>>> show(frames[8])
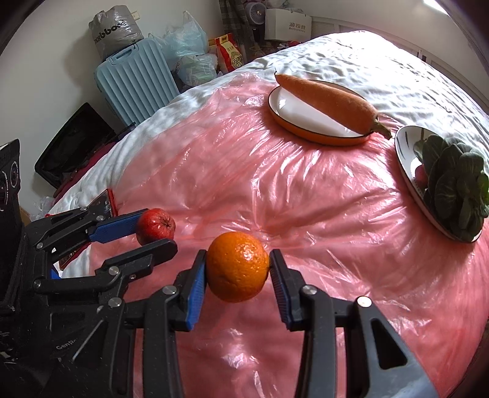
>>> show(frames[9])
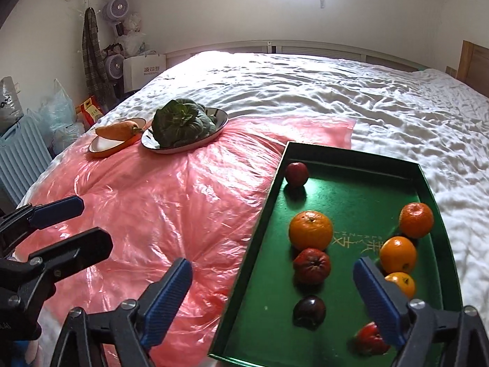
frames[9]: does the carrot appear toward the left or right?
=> left
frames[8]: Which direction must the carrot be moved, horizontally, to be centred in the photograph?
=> left
